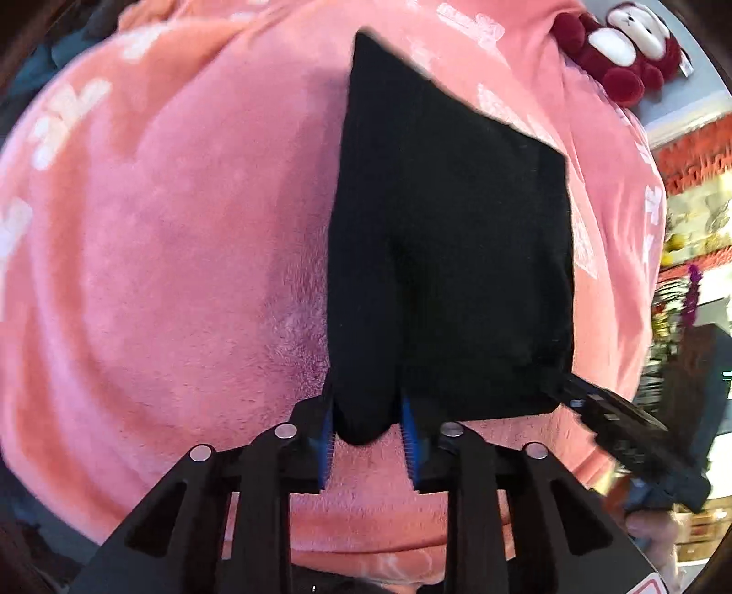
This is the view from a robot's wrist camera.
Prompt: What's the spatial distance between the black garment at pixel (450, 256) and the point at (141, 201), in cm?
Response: About 18.4 cm, straight-line.

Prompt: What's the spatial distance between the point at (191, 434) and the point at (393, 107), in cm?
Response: About 20.3 cm, straight-line.

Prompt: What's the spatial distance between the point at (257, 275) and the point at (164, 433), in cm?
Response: About 10.1 cm, straight-line.

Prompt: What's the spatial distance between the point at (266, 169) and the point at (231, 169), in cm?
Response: About 2.3 cm, straight-line.

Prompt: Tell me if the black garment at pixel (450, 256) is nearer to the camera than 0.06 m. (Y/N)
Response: N

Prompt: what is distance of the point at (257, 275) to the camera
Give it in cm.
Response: 14.1 cm or so.

